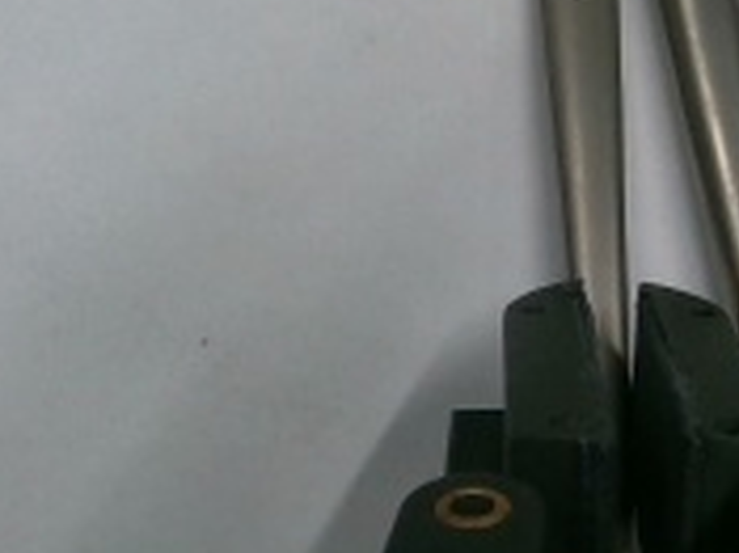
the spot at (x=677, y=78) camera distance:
13cm.
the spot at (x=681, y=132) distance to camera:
13cm.
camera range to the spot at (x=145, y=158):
13cm.
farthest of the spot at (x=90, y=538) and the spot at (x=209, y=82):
The spot at (x=209, y=82).
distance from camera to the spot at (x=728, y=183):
12cm.
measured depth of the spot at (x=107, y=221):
13cm.
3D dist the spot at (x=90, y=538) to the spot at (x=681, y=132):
9cm.
